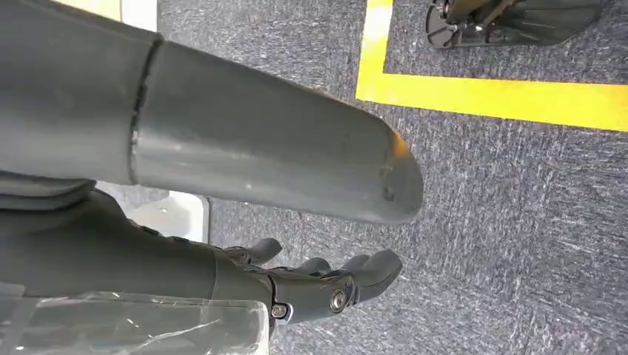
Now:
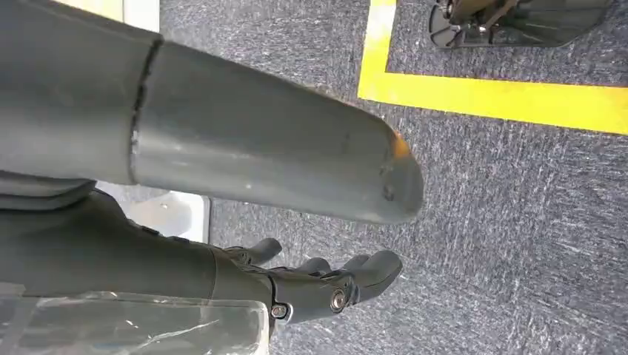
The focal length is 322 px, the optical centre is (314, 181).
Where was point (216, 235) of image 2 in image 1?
[216, 238]
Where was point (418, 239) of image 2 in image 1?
[418, 239]
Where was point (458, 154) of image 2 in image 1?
[457, 154]
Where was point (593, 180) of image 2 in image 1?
[592, 177]
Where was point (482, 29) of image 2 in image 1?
[478, 28]
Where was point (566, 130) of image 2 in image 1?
[565, 128]
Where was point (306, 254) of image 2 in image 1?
[306, 256]
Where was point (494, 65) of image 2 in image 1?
[491, 64]
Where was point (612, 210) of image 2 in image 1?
[612, 207]
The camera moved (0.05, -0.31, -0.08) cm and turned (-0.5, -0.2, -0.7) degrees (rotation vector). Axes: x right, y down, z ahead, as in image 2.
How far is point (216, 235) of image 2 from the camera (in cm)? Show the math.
Match in image 1: (216, 238)
Lens distortion: small
Without the rotation = (216, 238) rotated by (0.5, 0.2, 0.7) degrees = (217, 234)
Disparity in x = 217 - 216 = 1 px, too small to triangulate
Depth by eye ≈ 111.5 cm
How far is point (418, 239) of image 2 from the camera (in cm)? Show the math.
Match in image 1: (418, 239)
Lens distortion: small
Without the rotation = (418, 239) rotated by (0.5, 0.2, 0.7) degrees = (418, 237)
Disparity in y = 237 - 239 = -2 px, too small to triangulate
Depth by eye ≈ 64.0 cm
